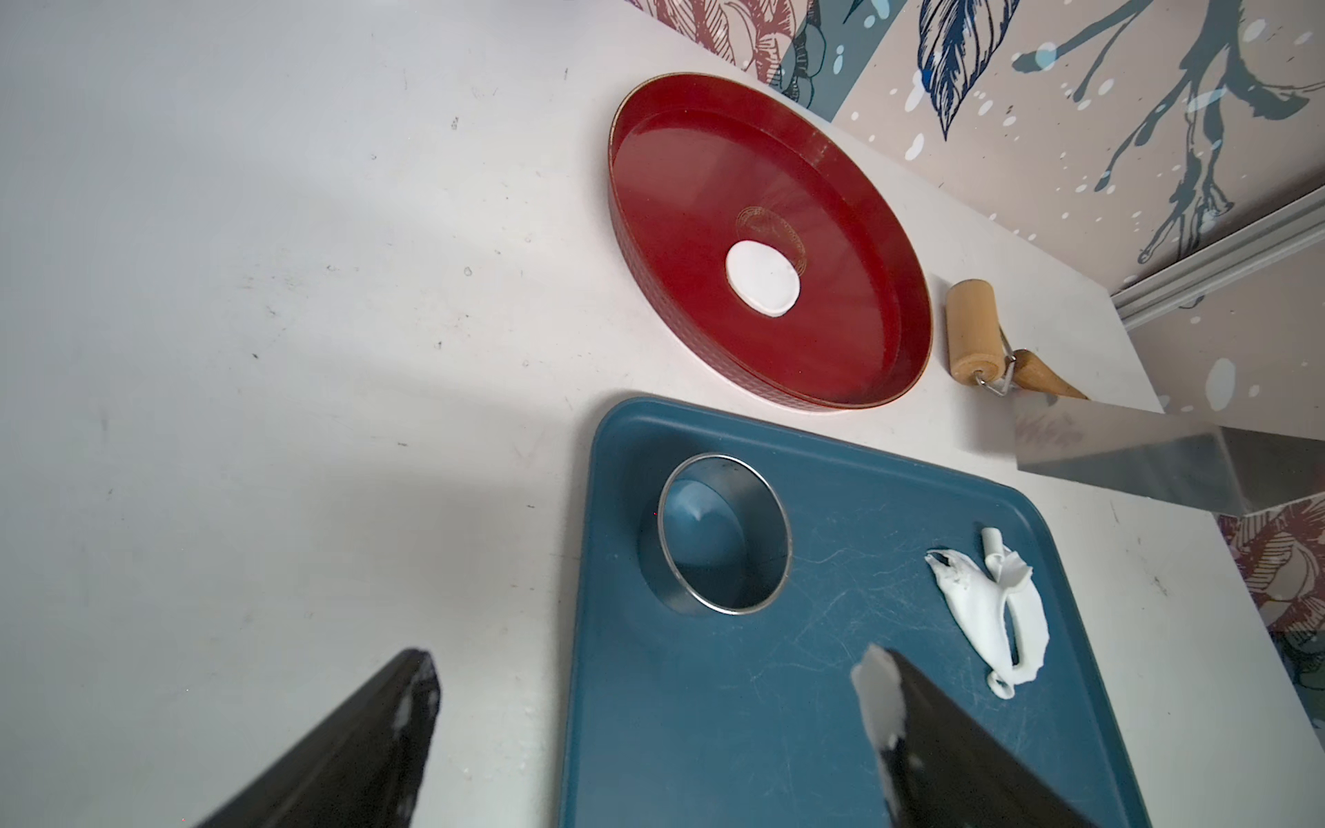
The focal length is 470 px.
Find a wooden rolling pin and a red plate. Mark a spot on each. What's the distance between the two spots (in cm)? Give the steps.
Wooden rolling pin: pixel (977, 357), depth ~ 40.0 cm
Red plate: pixel (724, 170), depth ~ 40.1 cm
Offset across the image ~ 26.5 cm
Depth offset = 40.1 - 40.0 = 0.1 cm
Straight-line distance = sqrt(offset across the image**2 + depth offset**2) = sqrt(26.5**2 + 0.1**2) = 26.5 cm
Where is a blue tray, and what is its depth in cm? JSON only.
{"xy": [715, 731], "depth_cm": 21.4}
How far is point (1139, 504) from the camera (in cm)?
47.7
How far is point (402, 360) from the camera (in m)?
0.228
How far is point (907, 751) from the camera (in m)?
0.084
